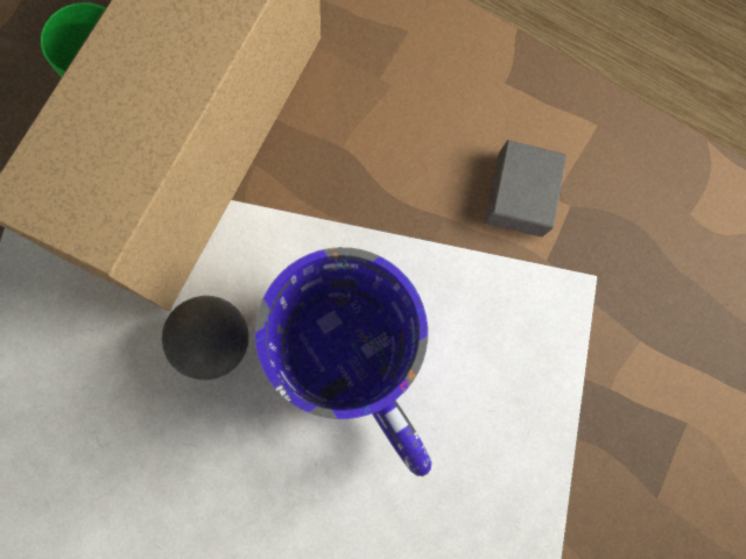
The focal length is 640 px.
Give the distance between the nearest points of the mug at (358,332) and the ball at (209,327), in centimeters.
About 1.3cm
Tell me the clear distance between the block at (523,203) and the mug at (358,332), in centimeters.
About 7.6cm
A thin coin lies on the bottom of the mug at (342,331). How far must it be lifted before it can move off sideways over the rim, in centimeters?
About 8.3cm
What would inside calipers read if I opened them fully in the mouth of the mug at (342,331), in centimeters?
About 6.4cm
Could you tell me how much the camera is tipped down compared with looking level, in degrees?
About 78°
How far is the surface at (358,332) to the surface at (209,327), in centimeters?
About 8.2cm
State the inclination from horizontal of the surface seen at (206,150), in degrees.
About 90°
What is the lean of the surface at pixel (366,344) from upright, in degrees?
About 90°
